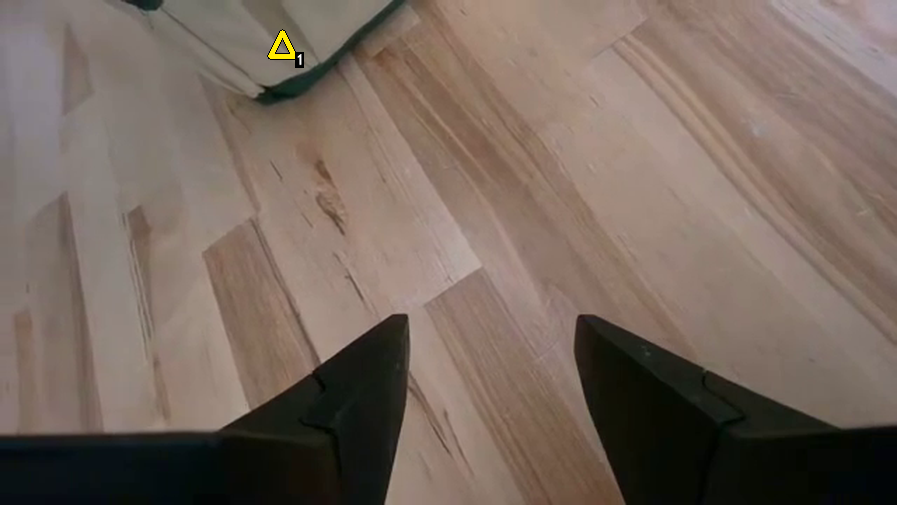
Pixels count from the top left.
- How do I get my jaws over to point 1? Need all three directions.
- Left: 10.2 cm / up: 7.5 cm / forward: 16.0 cm
